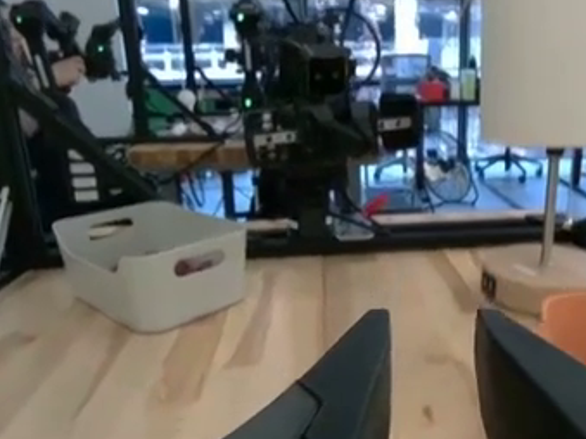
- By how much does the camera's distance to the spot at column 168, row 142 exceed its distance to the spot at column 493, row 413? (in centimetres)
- Roughly 179.1 cm farther from the camera.
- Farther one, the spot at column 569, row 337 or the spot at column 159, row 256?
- The spot at column 159, row 256 is more distant.
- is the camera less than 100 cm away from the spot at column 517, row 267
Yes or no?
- Yes
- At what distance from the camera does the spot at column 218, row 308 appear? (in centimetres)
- Roughly 60.4 cm.
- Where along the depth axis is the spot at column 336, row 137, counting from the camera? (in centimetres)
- The spot at column 336, row 137 sits about 55.6 cm away.
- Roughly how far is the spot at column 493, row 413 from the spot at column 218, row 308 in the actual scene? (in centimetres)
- I get 52.4 cm.
